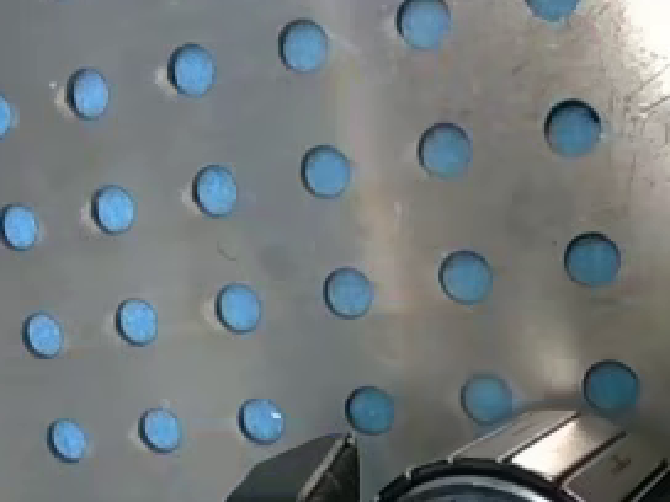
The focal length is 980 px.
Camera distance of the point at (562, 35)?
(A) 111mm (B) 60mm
(A) 111mm
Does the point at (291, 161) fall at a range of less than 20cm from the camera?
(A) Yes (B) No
(A) Yes
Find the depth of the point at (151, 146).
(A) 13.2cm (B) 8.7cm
(A) 13.2cm
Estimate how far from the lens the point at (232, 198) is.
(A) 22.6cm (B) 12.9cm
(B) 12.9cm
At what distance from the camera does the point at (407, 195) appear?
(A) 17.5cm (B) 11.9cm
(B) 11.9cm
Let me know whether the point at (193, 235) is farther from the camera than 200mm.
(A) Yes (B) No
(B) No
